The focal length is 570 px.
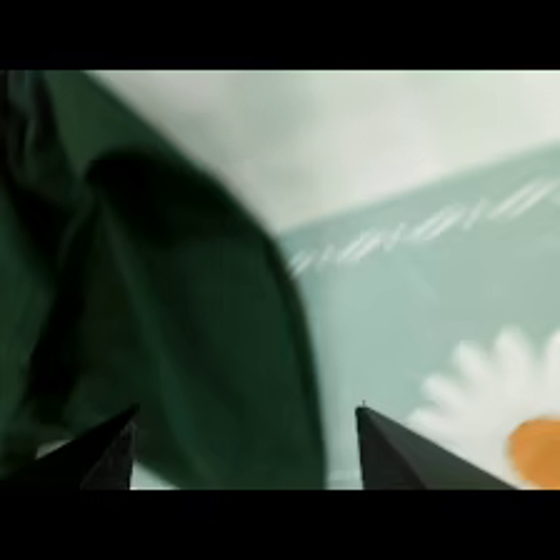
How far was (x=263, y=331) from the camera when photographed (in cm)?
31.6

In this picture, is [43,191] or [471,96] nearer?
[471,96]

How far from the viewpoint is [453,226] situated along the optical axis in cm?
26.1

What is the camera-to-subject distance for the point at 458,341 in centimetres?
27.1

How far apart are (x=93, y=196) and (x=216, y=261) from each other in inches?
3.14

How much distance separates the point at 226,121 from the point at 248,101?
1.6 centimetres

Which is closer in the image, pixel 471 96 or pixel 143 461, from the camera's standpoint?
pixel 471 96

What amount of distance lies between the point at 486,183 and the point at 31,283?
262 millimetres

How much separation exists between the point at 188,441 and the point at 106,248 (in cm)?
12.7

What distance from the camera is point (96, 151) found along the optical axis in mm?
319

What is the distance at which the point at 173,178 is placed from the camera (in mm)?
319

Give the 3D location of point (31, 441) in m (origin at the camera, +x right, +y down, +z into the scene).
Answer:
(-0.144, 0.088, 0.389)

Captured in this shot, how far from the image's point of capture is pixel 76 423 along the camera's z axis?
386 millimetres

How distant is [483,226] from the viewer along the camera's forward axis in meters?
0.256

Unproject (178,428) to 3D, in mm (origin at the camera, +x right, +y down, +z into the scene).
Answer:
(-39, 72, 351)

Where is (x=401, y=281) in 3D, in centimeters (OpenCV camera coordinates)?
(7.7, -1.5, 27.8)

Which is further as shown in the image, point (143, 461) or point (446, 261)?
point (143, 461)

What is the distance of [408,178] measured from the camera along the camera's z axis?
0.267 meters

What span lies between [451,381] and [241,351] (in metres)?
0.114

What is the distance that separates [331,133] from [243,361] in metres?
0.132

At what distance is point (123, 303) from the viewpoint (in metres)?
0.348
